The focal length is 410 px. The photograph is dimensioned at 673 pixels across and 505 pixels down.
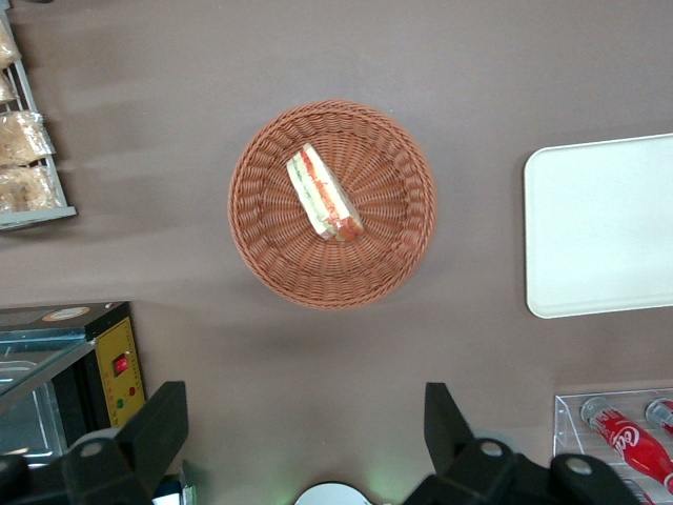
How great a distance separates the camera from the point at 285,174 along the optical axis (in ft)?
1.996

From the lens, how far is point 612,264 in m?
0.635

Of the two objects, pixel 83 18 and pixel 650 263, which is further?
pixel 650 263

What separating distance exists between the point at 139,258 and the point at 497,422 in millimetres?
658

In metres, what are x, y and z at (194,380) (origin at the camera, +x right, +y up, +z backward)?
(-0.248, -0.208, -0.693)

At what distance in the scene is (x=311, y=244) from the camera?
24.72 inches

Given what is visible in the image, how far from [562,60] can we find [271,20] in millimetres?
418

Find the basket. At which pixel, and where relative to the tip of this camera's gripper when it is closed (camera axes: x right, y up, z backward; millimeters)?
[405, 242], offset (109, 75, -439)

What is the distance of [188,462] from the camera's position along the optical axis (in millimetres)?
726

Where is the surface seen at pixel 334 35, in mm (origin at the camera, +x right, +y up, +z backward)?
(-6, 318, -580)

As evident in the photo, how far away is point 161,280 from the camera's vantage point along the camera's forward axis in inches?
25.94

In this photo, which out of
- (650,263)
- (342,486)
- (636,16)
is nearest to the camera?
(636,16)

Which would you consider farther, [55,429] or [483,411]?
[483,411]

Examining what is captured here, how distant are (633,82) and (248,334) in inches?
27.23

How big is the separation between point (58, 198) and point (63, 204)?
0.038 feet

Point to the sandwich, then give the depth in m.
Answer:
(324, 194), 0.518 m

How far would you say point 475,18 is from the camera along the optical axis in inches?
22.48

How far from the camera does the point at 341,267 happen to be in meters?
0.634

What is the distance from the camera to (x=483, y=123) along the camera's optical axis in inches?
23.58
